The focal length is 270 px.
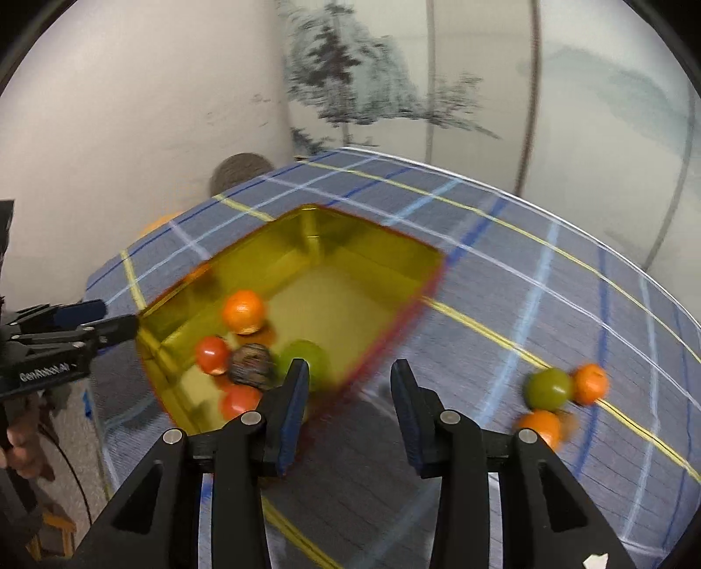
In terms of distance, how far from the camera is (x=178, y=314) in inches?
8.86

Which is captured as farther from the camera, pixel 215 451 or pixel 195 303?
pixel 195 303

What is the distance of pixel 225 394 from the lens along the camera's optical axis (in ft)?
0.529

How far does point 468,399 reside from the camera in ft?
0.577

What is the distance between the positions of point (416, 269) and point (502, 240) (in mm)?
163

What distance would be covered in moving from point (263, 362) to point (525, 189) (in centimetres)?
84.2

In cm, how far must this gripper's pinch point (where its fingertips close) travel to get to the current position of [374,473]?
8.0

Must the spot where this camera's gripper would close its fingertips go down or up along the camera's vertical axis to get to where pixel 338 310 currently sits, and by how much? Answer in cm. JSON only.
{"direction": "up", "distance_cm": 2.4}

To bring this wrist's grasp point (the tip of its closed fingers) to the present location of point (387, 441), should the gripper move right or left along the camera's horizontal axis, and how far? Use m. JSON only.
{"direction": "right", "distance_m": 0.025}

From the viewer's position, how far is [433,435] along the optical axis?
0.230 feet

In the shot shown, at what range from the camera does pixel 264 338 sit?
0.226 metres

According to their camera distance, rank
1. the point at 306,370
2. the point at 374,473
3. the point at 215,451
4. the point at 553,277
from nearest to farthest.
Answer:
the point at 215,451, the point at 306,370, the point at 374,473, the point at 553,277

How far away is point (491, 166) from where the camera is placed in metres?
0.726

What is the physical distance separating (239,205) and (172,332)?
281 millimetres

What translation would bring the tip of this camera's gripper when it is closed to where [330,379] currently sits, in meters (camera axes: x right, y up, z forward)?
(-0.014, -0.025, 0.066)

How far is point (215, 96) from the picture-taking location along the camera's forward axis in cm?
110.3

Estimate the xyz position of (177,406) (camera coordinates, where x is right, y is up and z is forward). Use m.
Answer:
(-0.127, -0.081, 0.160)

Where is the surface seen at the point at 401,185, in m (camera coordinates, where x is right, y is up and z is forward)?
(0.094, 0.198, 0.442)

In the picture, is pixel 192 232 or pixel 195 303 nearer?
pixel 195 303

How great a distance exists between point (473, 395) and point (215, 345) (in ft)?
0.658

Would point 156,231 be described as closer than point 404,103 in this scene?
Yes

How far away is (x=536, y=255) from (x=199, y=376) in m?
0.408

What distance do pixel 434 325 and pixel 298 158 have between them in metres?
1.776

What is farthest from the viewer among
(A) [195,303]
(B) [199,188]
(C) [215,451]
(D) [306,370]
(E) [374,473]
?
(B) [199,188]

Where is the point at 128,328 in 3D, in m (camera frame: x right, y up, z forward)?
(-0.156, -0.022, 0.143)

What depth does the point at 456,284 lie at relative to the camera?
0.858ft

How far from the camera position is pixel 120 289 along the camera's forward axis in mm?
292
